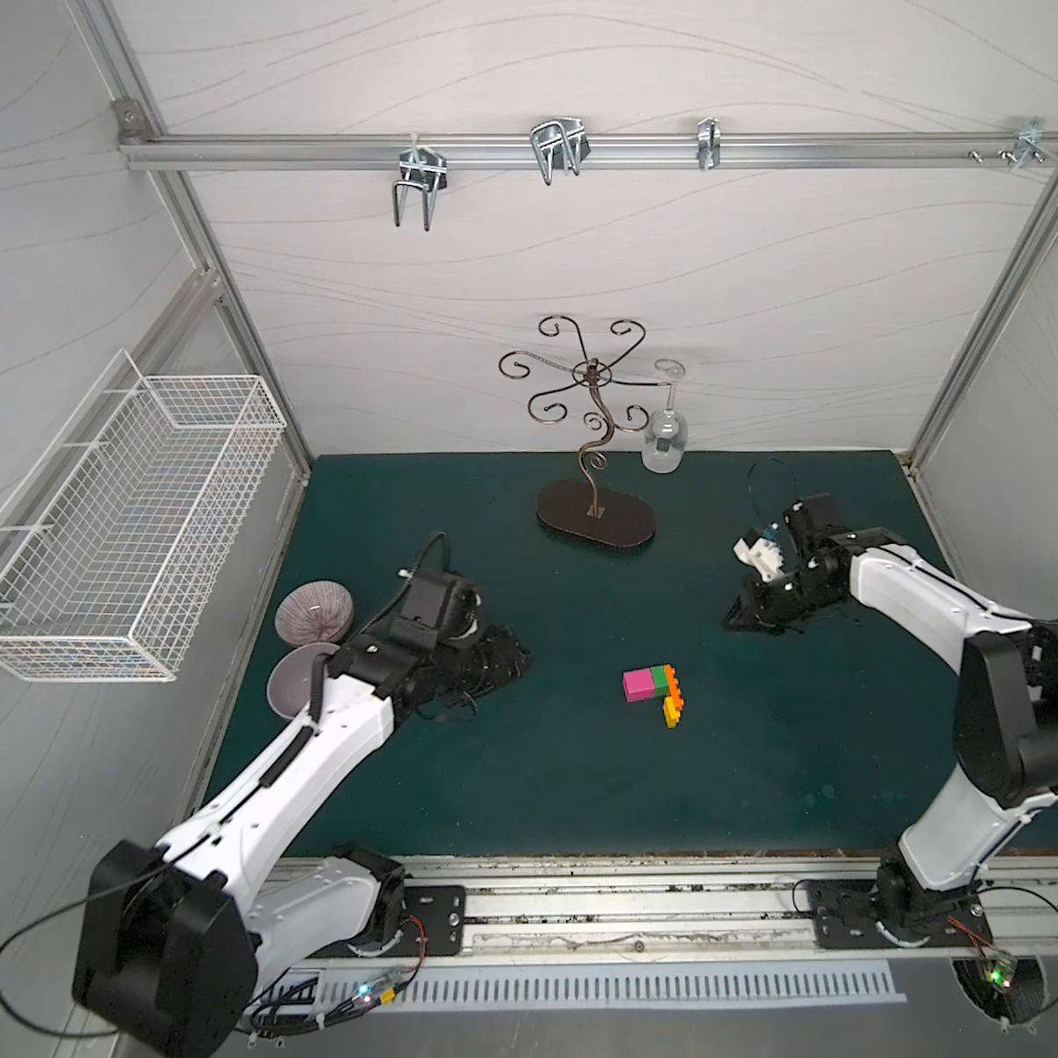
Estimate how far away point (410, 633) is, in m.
0.635
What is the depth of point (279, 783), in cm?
46.4
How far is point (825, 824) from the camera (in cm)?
82.1
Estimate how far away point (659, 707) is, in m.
0.920
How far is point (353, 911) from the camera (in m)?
0.609
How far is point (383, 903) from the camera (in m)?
0.652
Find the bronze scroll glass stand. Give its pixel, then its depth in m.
(581, 510), 1.129 m
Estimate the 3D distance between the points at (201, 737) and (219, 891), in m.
0.637
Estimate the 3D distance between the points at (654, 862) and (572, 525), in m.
0.546
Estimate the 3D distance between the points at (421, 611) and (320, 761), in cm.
17.7
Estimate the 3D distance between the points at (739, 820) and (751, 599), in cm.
28.2
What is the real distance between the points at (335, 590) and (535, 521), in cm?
35.1
